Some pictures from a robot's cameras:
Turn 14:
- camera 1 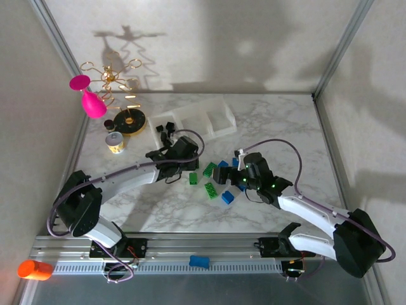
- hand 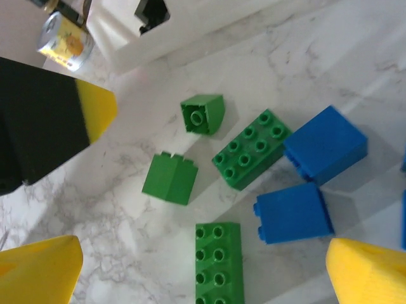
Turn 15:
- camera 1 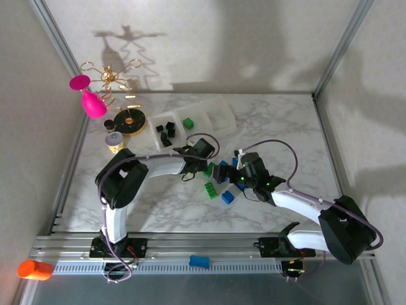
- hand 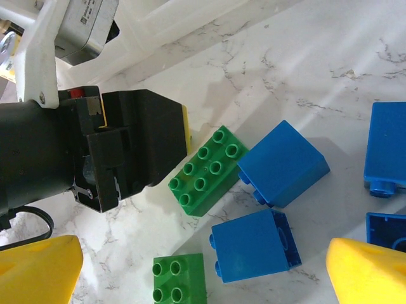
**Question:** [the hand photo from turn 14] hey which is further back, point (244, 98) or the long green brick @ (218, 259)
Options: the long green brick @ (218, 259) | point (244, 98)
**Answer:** point (244, 98)

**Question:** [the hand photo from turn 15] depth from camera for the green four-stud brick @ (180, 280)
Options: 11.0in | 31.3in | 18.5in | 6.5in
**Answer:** 6.5in

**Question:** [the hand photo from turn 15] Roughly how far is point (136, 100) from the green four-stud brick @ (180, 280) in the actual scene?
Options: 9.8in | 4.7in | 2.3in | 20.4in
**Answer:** 4.7in

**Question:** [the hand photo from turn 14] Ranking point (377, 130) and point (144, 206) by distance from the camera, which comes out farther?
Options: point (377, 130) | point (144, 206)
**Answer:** point (144, 206)

